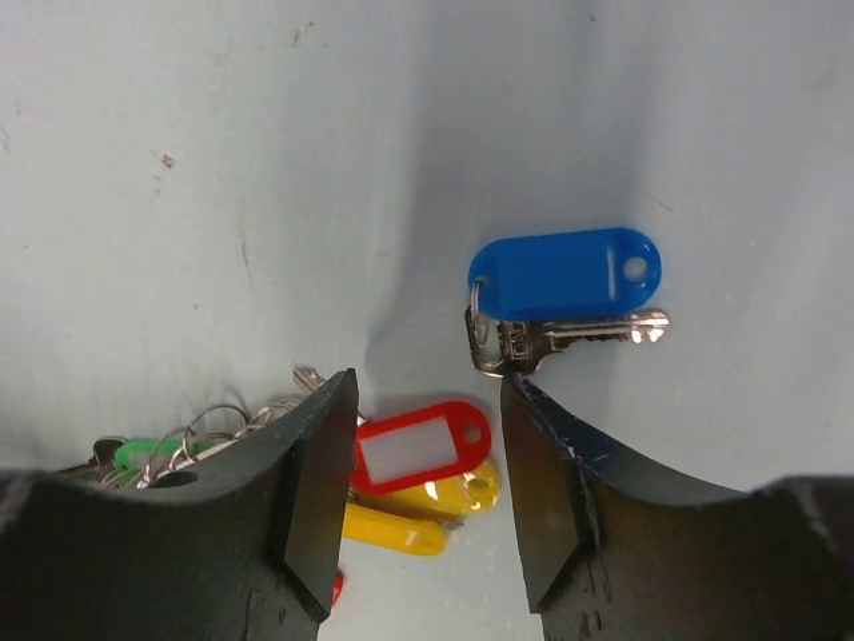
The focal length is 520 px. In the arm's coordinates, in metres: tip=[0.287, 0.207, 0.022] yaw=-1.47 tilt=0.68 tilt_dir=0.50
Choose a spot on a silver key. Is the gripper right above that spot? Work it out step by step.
Silver key: pixel (526, 343)
Where the gripper would land: (437, 372)
Gap right in the picture: about 0.027 m
Gap up in the picture: about 0.012 m
Picture right, in the arm's axes = (cos(yaw), sin(yaw)) = (cos(-1.47), sin(-1.47)) = (0.101, -0.995)
Picture up, in the arm's axes = (-sin(yaw), cos(yaw)) = (0.995, 0.101)
Move = gap right * picture right + gap up * picture up = 0.027 * (0.101, -0.995) + 0.012 * (0.995, 0.101) = (0.015, -0.026) m
Target = tip + move = (0.287, 0.207) + (0.015, -0.026) = (0.302, 0.181) m
Length of the move = sqrt(0.015^2 + (-0.026)^2) = 0.030 m
Lined up (within 0.02 m)? 0.030 >= 0.02, so no
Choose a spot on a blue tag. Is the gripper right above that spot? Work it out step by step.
Blue tag: pixel (597, 273)
Where the gripper would land: (437, 372)
Gap right in the picture: about 0.045 m
Gap up in the picture: about 0.033 m
Picture right, in the arm's axes = (cos(yaw), sin(yaw)) = (cos(-1.47), sin(-1.47)) = (0.101, -0.995)
Picture up, in the arm's axes = (-sin(yaw), cos(yaw)) = (0.995, 0.101)
Move = gap right * picture right + gap up * picture up = 0.045 * (0.101, -0.995) + 0.033 * (0.995, 0.101) = (0.037, -0.041) m
Target = tip + move = (0.287, 0.207) + (0.037, -0.041) = (0.324, 0.166) m
Length of the move = sqrt(0.037^2 + (-0.041)^2) = 0.055 m
Lined up (within 0.02 m)? 0.055 >= 0.02, so no
